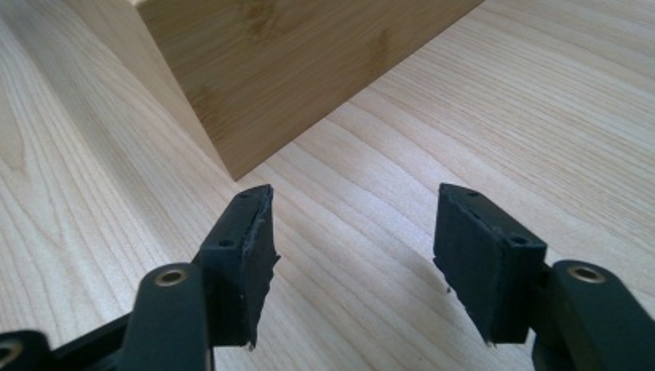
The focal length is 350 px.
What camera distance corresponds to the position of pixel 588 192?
0.12m

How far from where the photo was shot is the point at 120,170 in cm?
14.9

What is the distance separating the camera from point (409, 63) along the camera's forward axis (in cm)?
16.9

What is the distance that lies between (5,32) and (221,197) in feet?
0.70

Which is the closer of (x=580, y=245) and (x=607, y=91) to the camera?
(x=580, y=245)

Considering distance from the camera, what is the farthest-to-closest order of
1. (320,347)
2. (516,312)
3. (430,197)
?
(430,197)
(320,347)
(516,312)

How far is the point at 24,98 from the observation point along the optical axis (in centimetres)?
18.3

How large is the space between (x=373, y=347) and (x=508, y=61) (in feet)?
0.47

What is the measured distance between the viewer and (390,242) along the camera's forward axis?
120 mm

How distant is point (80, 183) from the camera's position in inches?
5.79

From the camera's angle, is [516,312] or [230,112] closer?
[516,312]

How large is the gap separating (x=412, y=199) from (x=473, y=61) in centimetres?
8.3

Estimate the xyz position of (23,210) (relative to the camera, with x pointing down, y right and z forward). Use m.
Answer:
(0.010, -0.126, 0.142)

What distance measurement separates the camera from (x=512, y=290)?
68 millimetres

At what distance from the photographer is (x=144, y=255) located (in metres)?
0.13

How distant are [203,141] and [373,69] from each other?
0.266 ft

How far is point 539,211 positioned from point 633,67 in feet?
0.30

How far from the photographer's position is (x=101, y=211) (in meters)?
0.14

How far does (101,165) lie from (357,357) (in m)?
0.13

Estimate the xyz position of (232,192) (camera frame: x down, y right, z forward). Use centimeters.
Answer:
(0.3, -3.8, 13.7)

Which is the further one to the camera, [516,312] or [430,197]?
[430,197]

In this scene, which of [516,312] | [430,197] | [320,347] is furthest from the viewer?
[430,197]

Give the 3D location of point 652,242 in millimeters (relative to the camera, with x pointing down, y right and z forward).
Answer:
(18, 104, 111)
